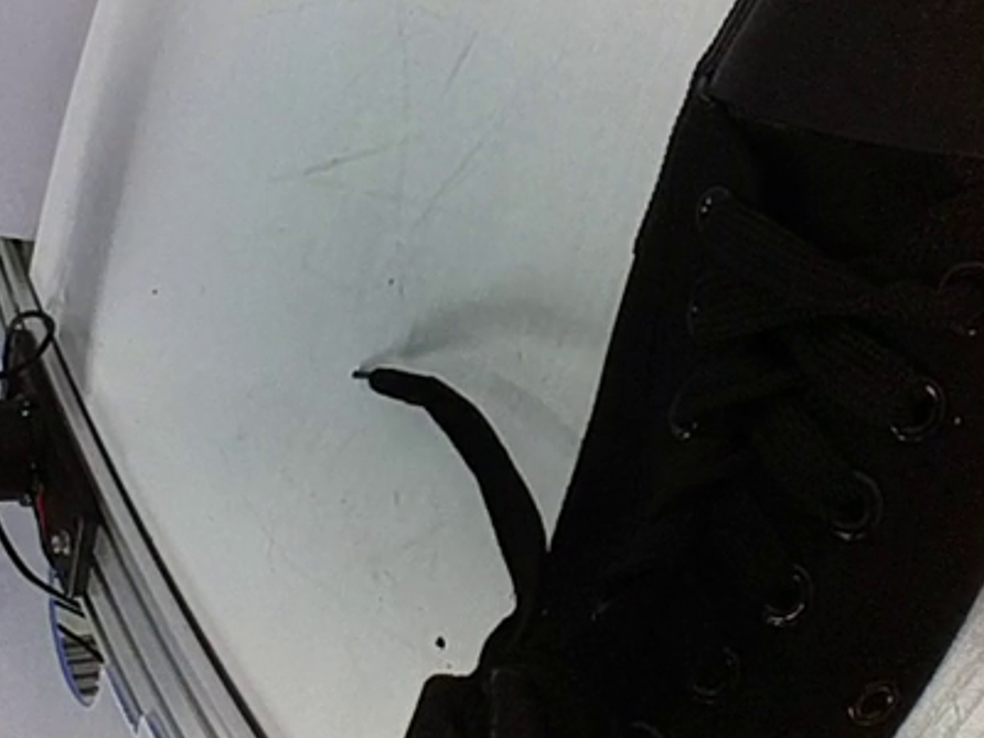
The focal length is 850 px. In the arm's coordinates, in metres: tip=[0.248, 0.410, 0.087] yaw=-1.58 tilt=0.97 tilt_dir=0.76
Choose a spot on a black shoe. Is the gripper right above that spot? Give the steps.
Black shoe: pixel (872, 321)
Spot straight below the gripper: (653, 643)
Offset right in the image ≈ 0.033 m
Offset up in the image ≈ 0.046 m
Image right, in the arm's axes = (cos(yaw), sin(yaw)) = (cos(-1.58), sin(-1.58)) = (-0.009, -1.000)
Image up, in the arm's axes = (-sin(yaw), cos(yaw)) = (1.000, -0.009)
Move = offset right × image right + offset up × image up = 0.033 × (-0.009, -1.000) + 0.046 × (1.000, -0.009) = (0.046, -0.033) m
Goal = tip + move = (0.248, 0.410) + (0.046, -0.033) = (0.294, 0.377) m
Length of the move = √(0.046² + (-0.033)²) = 0.057 m
Lined up (within 0.02 m)? 0.057 ≥ 0.02, so no
